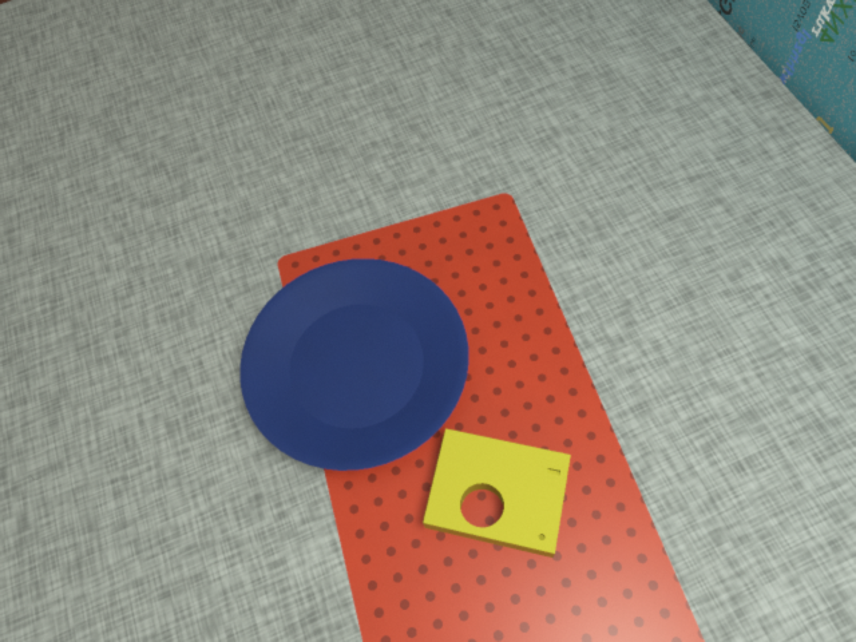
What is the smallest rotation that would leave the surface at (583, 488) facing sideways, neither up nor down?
90°
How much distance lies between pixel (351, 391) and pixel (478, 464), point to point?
14.6 centimetres
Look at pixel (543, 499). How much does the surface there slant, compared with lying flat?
0°
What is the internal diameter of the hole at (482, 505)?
3.8 centimetres
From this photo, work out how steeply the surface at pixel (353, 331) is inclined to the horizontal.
0°
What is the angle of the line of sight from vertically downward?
27°
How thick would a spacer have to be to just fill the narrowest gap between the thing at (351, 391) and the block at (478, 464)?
0.5 centimetres
